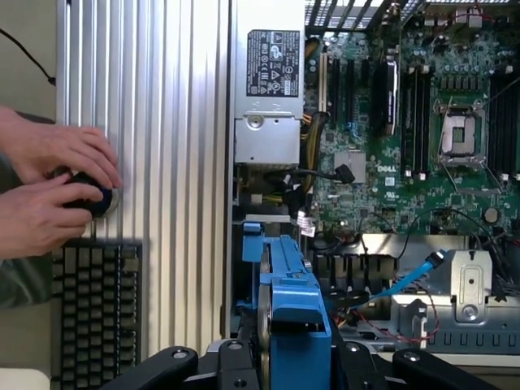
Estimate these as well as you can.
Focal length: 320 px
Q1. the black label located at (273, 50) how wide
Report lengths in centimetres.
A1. roughly 5 cm

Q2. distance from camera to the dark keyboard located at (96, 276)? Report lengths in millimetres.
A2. roughly 448 mm

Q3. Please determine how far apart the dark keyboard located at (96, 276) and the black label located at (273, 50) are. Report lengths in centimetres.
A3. roughly 38 cm

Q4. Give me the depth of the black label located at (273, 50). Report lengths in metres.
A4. roughly 0.31 m

